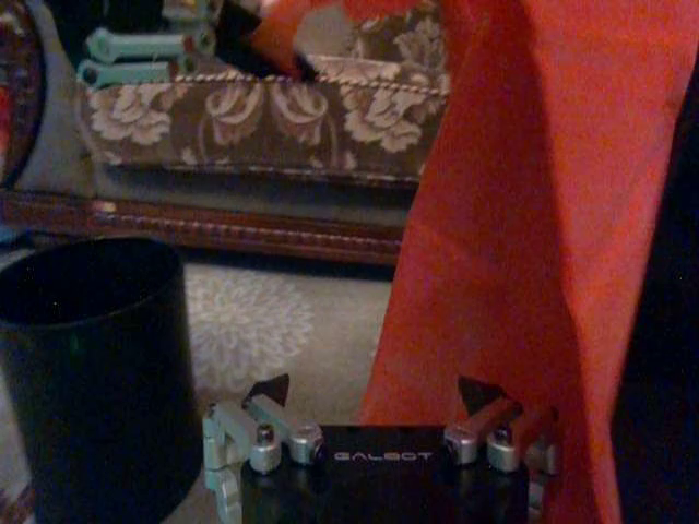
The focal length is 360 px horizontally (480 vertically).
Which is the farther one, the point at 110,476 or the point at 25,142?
the point at 25,142

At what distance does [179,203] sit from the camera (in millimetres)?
992

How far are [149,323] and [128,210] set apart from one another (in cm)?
68.0

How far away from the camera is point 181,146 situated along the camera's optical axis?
85.3 centimetres

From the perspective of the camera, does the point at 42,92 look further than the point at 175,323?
Yes

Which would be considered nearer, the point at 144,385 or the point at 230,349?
the point at 144,385

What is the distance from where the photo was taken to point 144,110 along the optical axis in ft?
2.75

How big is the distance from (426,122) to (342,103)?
20.4cm

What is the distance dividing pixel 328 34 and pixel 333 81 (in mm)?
848

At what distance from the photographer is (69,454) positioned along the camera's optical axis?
1.390 ft

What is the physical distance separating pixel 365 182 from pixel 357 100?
14.6 centimetres

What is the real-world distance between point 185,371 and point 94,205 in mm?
699

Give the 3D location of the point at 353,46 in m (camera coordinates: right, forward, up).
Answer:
(0.000, 1.384, 0.654)

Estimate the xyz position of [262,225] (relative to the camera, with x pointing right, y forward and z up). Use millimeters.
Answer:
(-255, 1000, 92)

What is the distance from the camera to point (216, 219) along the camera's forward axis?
99.3 centimetres

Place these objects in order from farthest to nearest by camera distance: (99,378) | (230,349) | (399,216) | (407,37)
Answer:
(407,37) → (399,216) → (230,349) → (99,378)

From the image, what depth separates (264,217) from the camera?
1.00 m

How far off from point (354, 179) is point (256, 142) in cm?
24.6

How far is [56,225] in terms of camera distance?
38.71 inches

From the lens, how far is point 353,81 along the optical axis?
33.05 inches

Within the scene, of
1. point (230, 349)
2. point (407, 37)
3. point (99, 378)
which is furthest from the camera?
point (407, 37)

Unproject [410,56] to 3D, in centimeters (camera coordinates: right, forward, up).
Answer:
(21.5, 133.8, 60.4)

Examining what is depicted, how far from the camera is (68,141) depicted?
36.32 inches
